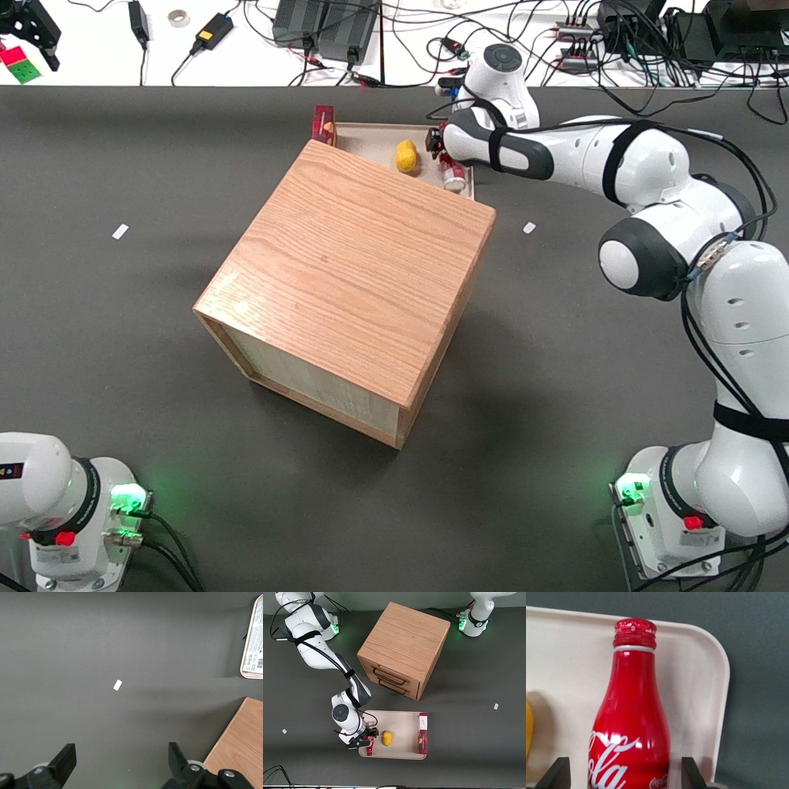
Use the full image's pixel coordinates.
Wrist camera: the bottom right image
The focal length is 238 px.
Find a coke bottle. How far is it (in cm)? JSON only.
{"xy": [629, 745], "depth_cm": 13.1}
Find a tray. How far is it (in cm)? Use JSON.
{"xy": [561, 647], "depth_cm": 19.2}
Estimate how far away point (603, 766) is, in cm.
13.3
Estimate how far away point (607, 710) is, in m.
0.14
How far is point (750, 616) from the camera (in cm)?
17.8
